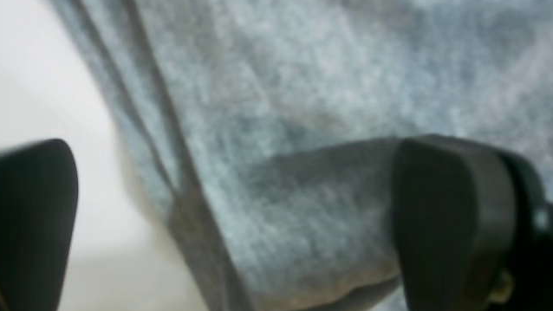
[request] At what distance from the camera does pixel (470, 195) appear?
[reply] 2.9 inches
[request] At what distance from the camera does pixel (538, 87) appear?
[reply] 5.2 inches
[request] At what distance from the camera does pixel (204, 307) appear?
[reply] 5.9 inches
